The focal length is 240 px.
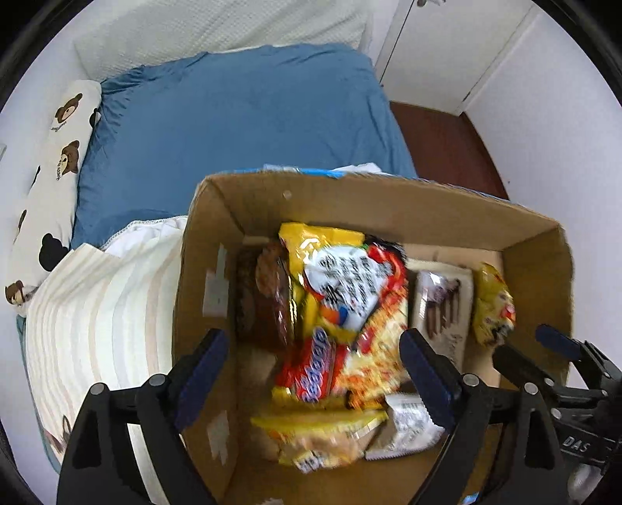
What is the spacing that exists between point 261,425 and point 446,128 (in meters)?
1.985

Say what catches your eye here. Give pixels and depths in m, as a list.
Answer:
- blue bed [241, 116]: 0.659 m
- noodle pack [346, 307]: 0.173 m
- brown packet [268, 295]: 0.178 m

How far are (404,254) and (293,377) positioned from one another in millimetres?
145

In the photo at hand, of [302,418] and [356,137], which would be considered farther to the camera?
[356,137]

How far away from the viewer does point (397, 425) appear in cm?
16.4

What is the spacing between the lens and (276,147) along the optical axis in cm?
63.3

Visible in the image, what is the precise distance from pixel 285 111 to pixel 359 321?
745mm

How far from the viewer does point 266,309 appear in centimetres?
17.9

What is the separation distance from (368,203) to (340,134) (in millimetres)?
603

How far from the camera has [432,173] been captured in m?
1.256

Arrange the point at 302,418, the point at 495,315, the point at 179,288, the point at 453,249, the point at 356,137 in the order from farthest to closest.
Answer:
the point at 356,137 > the point at 453,249 > the point at 495,315 > the point at 302,418 > the point at 179,288

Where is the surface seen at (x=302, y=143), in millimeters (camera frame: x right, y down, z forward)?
(-31, -351, 638)

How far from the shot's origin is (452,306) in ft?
0.630

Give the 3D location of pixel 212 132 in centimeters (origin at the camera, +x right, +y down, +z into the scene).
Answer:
(-32.8, -42.3, 64.0)

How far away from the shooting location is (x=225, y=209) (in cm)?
15.8

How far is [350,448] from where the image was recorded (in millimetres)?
153

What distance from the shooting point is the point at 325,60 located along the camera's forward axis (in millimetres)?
747

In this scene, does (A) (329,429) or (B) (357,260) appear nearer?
(A) (329,429)
